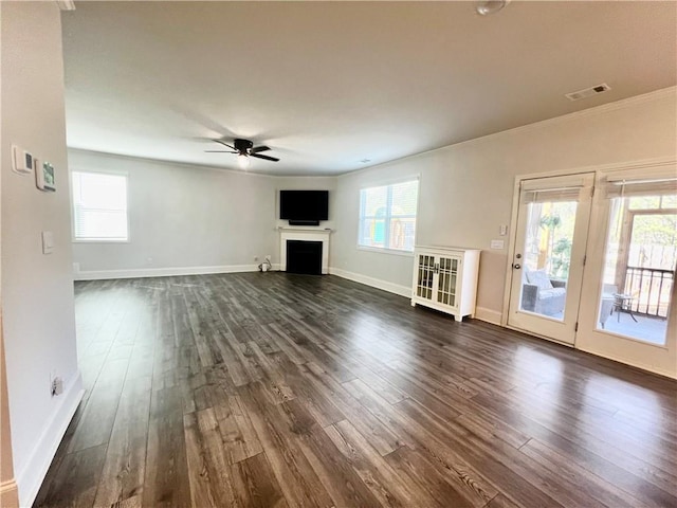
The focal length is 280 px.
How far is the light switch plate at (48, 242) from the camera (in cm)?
162.9
